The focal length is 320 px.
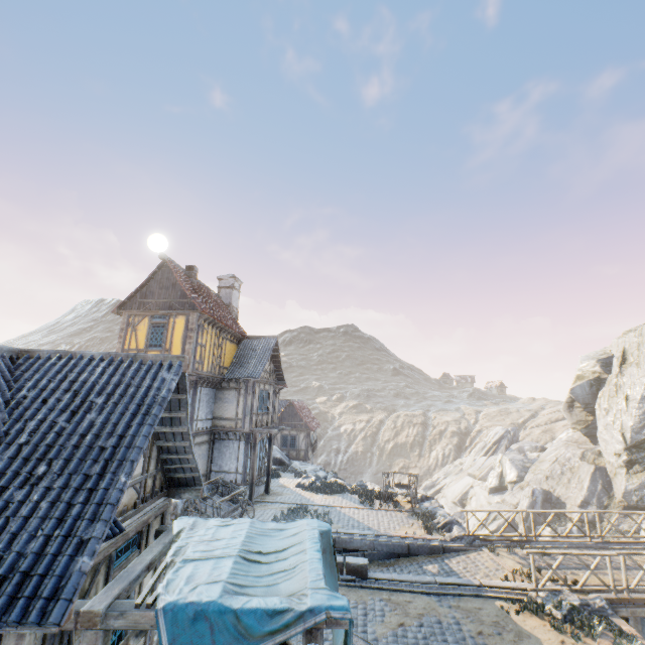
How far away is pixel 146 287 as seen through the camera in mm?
17062

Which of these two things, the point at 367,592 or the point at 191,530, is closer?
the point at 191,530

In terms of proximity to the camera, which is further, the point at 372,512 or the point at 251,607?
the point at 372,512

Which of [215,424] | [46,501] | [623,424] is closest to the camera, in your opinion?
[46,501]

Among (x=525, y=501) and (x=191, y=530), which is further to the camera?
(x=525, y=501)

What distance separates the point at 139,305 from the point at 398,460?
52.9 m

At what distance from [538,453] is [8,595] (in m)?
47.0

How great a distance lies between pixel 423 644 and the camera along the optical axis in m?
7.93

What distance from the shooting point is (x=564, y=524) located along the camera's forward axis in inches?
1085

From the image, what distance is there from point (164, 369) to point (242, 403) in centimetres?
1367

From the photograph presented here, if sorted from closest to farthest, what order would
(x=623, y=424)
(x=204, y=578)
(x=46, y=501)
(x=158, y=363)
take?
1. (x=46, y=501)
2. (x=204, y=578)
3. (x=158, y=363)
4. (x=623, y=424)

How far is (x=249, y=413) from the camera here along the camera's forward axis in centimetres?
1884

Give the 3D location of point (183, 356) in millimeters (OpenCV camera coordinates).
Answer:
(-2699, 658, 6281)

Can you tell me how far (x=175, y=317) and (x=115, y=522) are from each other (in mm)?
12099

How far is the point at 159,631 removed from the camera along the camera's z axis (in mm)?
4000

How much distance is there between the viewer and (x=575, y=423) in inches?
1409

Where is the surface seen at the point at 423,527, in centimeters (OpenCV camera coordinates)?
(471, 954, 1501)

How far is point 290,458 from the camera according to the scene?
33344 mm

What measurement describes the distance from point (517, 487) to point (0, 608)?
139ft

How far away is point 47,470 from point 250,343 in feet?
56.8

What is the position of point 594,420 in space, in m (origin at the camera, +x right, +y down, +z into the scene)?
(27.16, 9.83, 32.25)

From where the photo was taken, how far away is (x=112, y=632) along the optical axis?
4.29 m

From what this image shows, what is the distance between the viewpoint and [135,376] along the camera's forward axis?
233 inches
